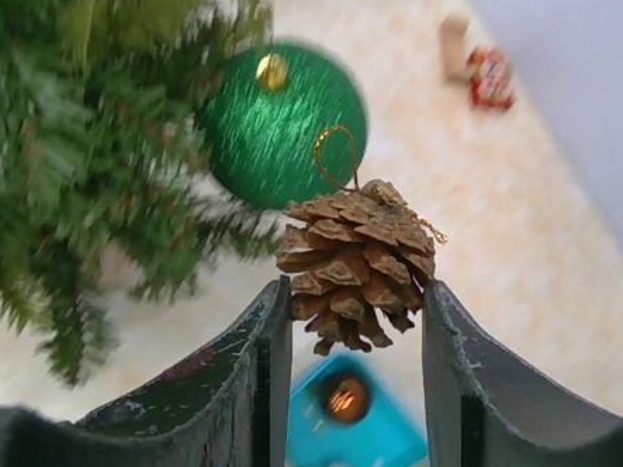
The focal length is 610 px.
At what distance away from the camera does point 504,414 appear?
0.236 ft

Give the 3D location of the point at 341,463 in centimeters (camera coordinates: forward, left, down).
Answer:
(51.9, -2.6, 19.4)

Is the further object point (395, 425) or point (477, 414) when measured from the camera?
point (395, 425)

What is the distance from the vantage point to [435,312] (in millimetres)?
121

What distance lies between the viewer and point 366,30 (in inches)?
26.16

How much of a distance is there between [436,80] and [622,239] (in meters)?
0.29

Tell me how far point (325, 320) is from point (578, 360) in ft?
1.87

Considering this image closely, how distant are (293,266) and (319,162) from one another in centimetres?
12.4

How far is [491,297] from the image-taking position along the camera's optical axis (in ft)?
2.00

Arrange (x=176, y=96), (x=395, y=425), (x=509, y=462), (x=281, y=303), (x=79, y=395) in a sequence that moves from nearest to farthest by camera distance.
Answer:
(x=509, y=462)
(x=281, y=303)
(x=176, y=96)
(x=79, y=395)
(x=395, y=425)

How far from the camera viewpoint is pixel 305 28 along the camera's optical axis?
2.107 feet

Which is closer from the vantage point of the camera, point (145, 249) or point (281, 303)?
point (281, 303)

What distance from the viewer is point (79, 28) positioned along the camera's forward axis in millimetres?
201

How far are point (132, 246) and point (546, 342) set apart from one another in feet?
1.65

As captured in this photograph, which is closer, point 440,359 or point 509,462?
point 509,462

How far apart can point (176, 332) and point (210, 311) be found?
1.26 inches

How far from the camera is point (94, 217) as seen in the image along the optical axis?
0.723ft

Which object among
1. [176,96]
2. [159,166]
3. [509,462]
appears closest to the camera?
[509,462]

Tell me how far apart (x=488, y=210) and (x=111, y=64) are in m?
0.49

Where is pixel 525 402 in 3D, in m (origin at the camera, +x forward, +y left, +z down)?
(0.076, -0.028, 0.022)

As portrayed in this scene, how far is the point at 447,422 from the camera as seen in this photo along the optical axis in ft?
0.34

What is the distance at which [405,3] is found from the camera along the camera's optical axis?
0.69m

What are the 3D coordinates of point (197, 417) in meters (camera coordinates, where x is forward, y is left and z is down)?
(0.074, 0.013, 0.021)
